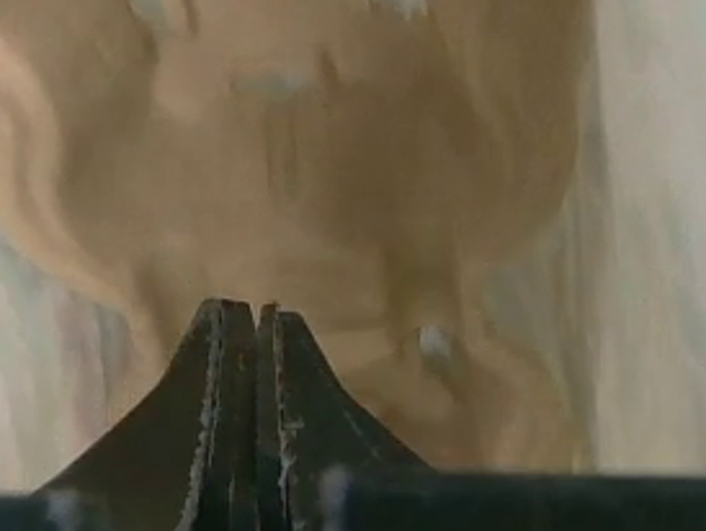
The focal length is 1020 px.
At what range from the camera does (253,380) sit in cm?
11.5

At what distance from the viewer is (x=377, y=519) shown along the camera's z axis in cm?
3.5

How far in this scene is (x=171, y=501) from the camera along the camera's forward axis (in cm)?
7.9

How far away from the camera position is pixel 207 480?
84mm

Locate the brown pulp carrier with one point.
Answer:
[251,47]

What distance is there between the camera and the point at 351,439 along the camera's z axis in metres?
0.10

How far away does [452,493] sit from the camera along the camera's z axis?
0.04 meters
